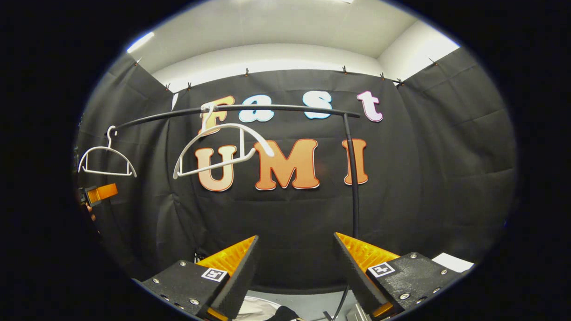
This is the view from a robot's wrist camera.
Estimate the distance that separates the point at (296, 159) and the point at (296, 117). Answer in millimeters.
334 millimeters

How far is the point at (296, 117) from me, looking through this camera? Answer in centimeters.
97.0 centimeters

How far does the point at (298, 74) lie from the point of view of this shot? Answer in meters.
1.051 meters

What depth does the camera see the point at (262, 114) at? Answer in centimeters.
98.2 centimeters

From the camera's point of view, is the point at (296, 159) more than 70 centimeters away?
Yes

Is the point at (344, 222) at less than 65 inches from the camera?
Yes

